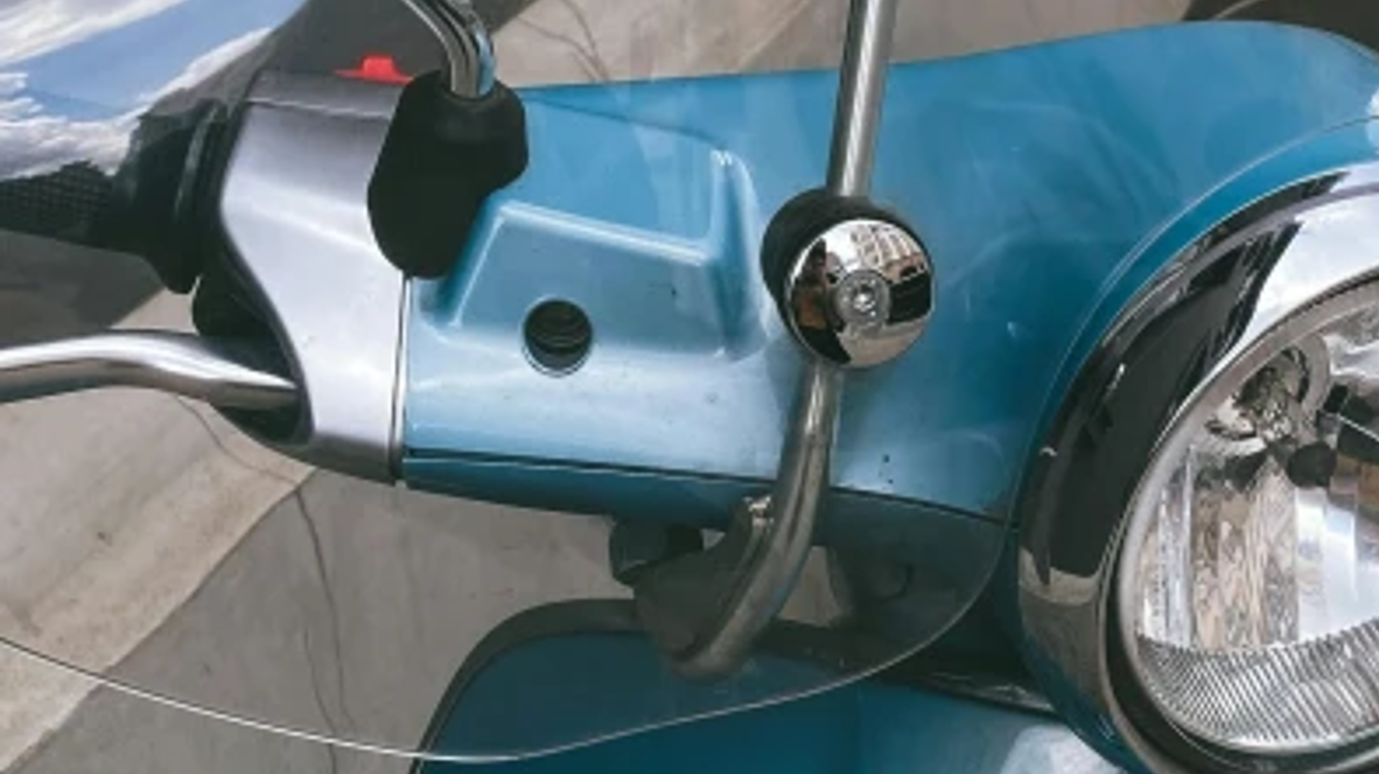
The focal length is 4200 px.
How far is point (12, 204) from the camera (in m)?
1.02
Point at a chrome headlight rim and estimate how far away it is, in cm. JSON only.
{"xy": [1202, 365], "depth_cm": 102.5}
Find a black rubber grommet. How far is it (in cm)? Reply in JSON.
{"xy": [442, 169], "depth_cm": 101.6}
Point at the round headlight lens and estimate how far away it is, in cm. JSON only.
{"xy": [1359, 516], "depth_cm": 112.1}
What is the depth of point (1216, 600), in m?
1.11
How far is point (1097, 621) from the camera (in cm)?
105.3
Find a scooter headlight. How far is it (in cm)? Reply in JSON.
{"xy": [1345, 488], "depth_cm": 111.4}
